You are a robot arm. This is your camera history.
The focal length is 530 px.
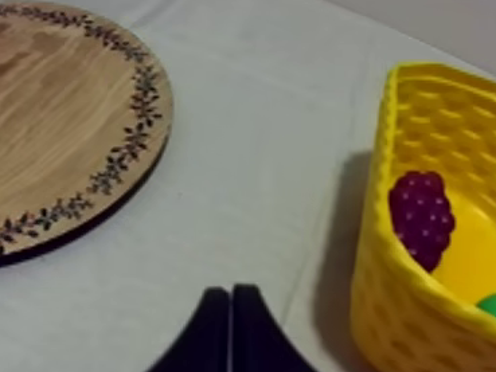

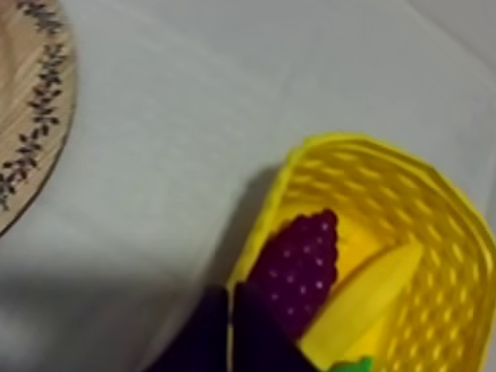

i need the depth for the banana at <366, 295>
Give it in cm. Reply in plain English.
I'd say 36.1cm.

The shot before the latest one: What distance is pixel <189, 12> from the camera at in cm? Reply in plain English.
Maybe 51.5cm.

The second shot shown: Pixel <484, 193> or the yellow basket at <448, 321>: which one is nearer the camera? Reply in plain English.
Looks like the yellow basket at <448, 321>.

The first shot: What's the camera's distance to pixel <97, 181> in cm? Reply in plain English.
32.7cm, roughly.

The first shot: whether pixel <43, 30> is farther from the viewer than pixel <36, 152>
Yes.

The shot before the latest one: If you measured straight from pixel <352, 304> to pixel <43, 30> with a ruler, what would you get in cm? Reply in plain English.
roughly 35.4cm

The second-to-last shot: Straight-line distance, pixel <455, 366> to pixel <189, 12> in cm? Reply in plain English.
Approximately 42.0cm.

